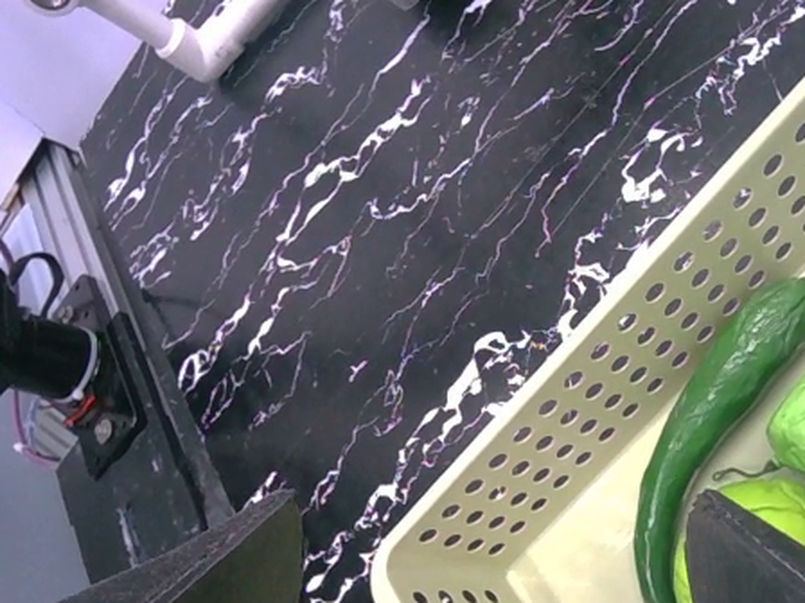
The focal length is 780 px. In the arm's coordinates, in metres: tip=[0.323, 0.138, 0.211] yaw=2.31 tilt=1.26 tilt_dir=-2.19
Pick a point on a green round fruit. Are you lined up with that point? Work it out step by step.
Green round fruit: at (784, 503)
Where the gripper would land if lowered straight down: (771, 581)
Gap right in the picture ≈ 0.022 m
Gap up in the picture ≈ 0.019 m
Picture right, in the arm's axes = (cos(yaw), sin(yaw)) = (cos(2.31), sin(2.31)) = (-0.674, 0.739)
Picture up, in the arm's axes = (-sin(yaw), cos(yaw)) = (-0.739, -0.674)
Move = gap right · picture right + gap up · picture up = 0.022 · (-0.674, 0.739) + 0.019 · (-0.739, -0.674) = (-0.029, 0.003) m
New position = tip + move = (0.323, 0.138) + (-0.029, 0.003) = (0.294, 0.141) m
Length of the move = √((-0.029)² + 0.003²) = 0.029 m
Lined up (within 0.02 m)? 0.029 ≥ 0.02, so no
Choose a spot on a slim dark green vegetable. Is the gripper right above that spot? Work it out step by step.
Slim dark green vegetable: at (773, 325)
Where the gripper would land if lowered straight down: (771, 581)
Gap right in the picture ≈ 0.020 m
Gap up in the picture ≈ 0.093 m
Picture right, in the arm's axes = (cos(yaw), sin(yaw)) = (cos(2.31), sin(2.31)) = (-0.674, 0.739)
Picture up, in the arm's axes = (-sin(yaw), cos(yaw)) = (-0.739, -0.674)
Move = gap right · picture right + gap up · picture up = 0.020 · (-0.674, 0.739) + 0.093 · (-0.739, -0.674) = (-0.082, -0.048) m
New position = tip + move = (0.323, 0.138) + (-0.082, -0.048) = (0.241, 0.090) m
Length of the move = √((-0.082)² + (-0.048)²) = 0.095 m
Lined up (within 0.02 m)? 0.095 ≥ 0.02, so no
